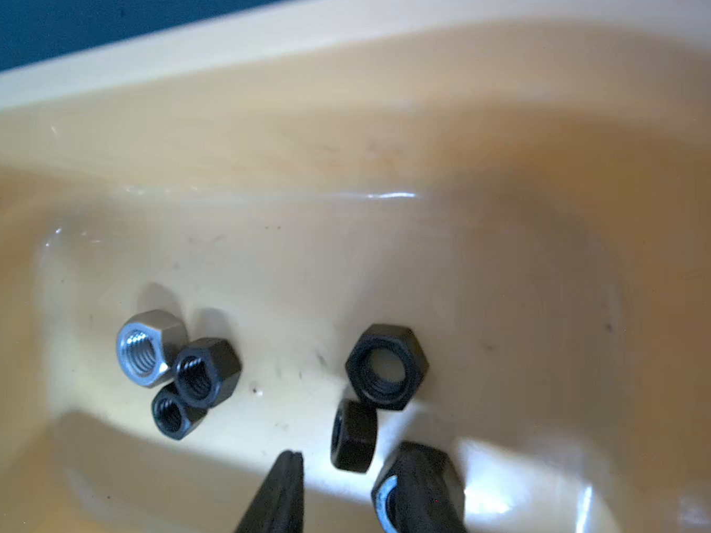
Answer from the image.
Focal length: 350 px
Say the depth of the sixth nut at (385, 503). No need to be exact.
Approximately 10 cm.

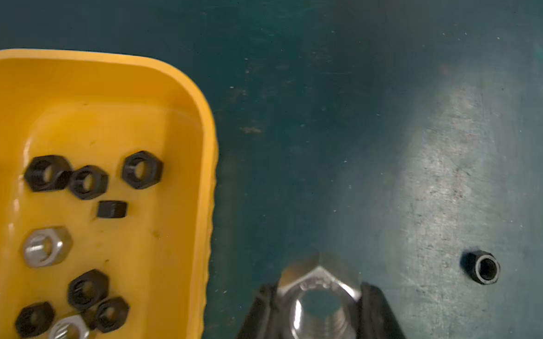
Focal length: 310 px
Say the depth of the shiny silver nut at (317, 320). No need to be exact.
Approximately 10 cm.

